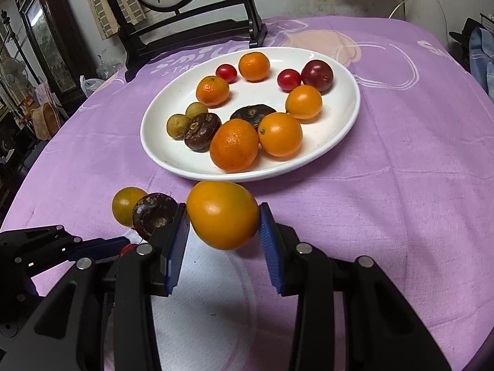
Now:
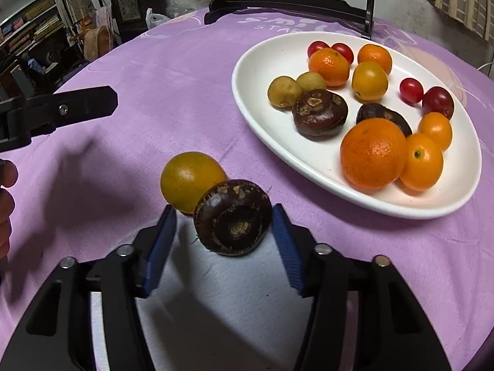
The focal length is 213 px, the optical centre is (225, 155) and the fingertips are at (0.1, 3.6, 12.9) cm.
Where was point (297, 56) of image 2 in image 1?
[192, 89]
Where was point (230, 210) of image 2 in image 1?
[148, 212]
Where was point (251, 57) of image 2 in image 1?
[155, 106]
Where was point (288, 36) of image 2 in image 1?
[181, 76]
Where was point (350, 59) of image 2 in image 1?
[232, 74]
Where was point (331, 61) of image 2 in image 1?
[208, 87]
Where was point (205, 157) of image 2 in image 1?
[132, 188]
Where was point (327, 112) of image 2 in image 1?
[201, 130]
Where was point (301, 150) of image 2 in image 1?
[194, 161]
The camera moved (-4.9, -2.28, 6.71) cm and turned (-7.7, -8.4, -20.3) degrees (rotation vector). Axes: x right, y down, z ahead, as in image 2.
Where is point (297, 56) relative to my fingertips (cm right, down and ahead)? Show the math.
In image 1: (192, 89)
Lens distortion: too large to triangulate
Depth ≈ 22.8 cm
Right of the camera ≈ 8.7 cm
Down from the camera ≈ -12.1 cm
From the fingertips = (right, down, depth) − fingertips = (8.7, -12.1, 22.8) − (0.1, 3.6, 12.9) = (8.6, -15.7, 9.9) cm
Between the fingers? no
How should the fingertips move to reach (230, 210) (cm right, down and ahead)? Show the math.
In image 1: (148, 212)
Lens distortion: too large to triangulate
Depth ≈ 10.0 cm
Right of the camera = (x − centre x) × depth ÷ focal length = (230 − 225) × 10.0 ÷ 213 = 0.2 cm
Down from the camera = (y − centre y) × depth ÷ focal length = (210 − 155) × 10.0 ÷ 213 = 2.6 cm
From the fingertips = (right, down, depth) − fingertips = (0.2, 2.6, 10.0) − (0.1, 3.6, 12.9) = (0.1, -1.0, -2.9) cm
Between the fingers? maybe
